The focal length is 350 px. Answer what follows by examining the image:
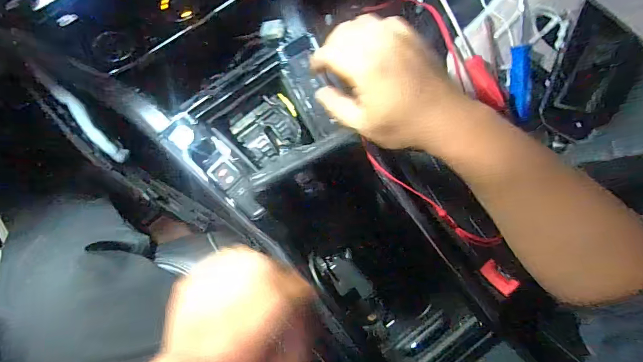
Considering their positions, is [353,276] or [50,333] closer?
[50,333]

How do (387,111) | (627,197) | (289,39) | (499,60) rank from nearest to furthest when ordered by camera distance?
(387,111), (289,39), (499,60), (627,197)

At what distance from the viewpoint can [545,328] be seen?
0.382 meters

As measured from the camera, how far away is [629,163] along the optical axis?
54.5 cm

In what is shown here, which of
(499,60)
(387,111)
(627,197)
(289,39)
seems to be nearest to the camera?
(387,111)

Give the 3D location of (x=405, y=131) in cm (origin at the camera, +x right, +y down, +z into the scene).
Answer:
(7.0, -4.1, 29.7)

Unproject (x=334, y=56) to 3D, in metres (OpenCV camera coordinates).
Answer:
(0.011, -0.106, 0.301)

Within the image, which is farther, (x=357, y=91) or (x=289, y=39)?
(x=289, y=39)

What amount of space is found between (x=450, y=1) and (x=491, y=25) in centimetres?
6.1

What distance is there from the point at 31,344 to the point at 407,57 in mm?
386

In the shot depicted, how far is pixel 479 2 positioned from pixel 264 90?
0.291 m

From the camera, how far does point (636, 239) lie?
30.8 centimetres

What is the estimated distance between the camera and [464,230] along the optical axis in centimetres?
44.6

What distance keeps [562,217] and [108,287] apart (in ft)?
1.437

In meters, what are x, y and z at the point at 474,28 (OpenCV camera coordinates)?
(0.194, -0.193, 0.449)

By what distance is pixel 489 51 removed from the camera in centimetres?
45.2

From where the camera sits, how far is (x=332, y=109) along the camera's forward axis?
325 mm

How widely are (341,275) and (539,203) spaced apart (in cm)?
25.3

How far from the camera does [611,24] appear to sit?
448 millimetres

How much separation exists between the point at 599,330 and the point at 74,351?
450 millimetres

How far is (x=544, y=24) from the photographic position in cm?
46.4

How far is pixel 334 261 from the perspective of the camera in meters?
0.483

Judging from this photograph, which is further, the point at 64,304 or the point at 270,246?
the point at 270,246
